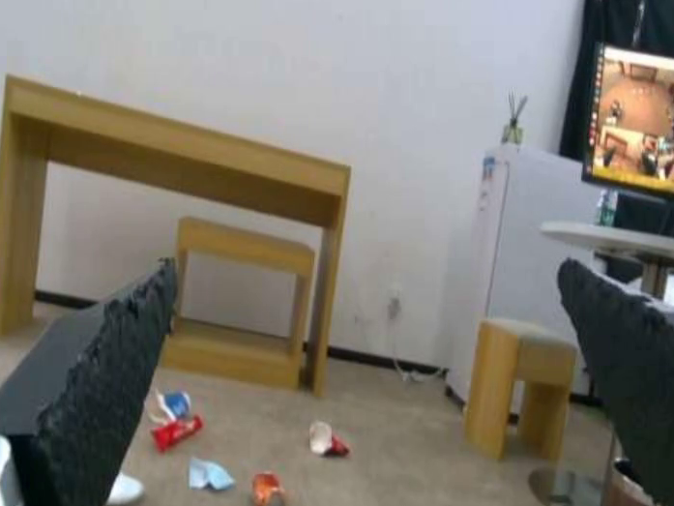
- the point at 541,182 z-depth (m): 2.20
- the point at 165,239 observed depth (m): 2.46
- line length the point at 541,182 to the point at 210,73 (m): 1.70
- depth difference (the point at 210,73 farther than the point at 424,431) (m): 0.53
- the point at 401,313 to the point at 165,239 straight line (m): 1.34
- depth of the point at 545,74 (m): 2.83
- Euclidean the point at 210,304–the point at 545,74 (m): 2.20
